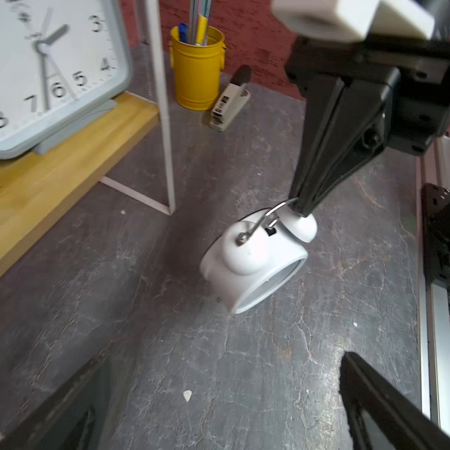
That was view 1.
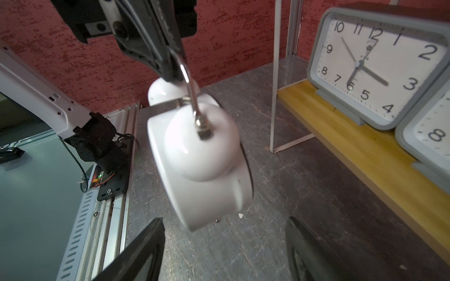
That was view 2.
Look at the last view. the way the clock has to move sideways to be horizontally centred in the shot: left.
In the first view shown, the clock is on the left.
